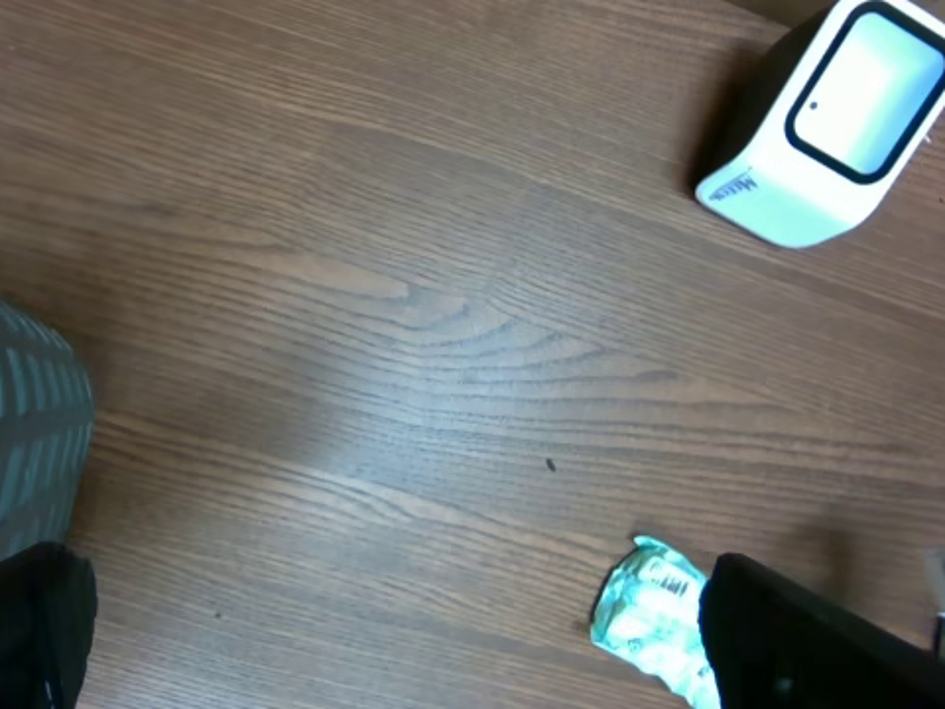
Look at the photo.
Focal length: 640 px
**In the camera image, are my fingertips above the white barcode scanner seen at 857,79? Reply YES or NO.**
NO.

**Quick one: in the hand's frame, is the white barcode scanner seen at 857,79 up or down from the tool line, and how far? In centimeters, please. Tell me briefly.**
It's 6 cm up.

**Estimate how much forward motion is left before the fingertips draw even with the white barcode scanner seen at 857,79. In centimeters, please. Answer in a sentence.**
Moving straight along its axis, the tool tip reaches the level of the white barcode scanner seen at 857,79 after 32 cm.

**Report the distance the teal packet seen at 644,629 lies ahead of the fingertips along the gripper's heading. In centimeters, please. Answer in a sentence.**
The fingertips would draw level with the teal packet seen at 644,629 after a forward move of 21 cm.

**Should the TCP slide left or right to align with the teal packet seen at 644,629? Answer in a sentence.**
Relative to my fingers, the teal packet seen at 644,629 is on my right.

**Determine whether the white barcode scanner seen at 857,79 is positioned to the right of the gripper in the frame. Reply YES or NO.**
YES.

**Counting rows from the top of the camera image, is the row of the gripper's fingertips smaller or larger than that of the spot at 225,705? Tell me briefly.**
The row number is smaller for the gripper's fingertips.

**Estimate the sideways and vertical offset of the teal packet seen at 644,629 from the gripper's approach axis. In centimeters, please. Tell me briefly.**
It's 16 cm right and 25 cm down.

